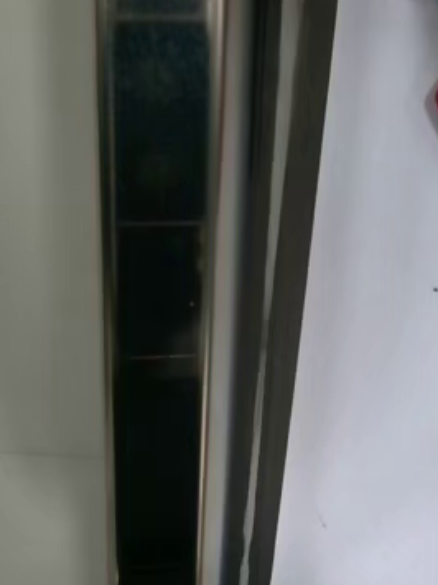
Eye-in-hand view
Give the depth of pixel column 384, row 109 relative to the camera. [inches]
It's roughly 3.7 in from the lens.

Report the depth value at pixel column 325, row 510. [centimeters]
11.4 cm.

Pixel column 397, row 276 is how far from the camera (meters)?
Roughly 0.101 m.

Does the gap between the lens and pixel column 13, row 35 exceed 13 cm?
Nope.

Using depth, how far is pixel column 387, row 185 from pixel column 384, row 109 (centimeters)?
Approximately 1.1 cm.

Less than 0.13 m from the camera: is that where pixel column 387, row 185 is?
Yep.

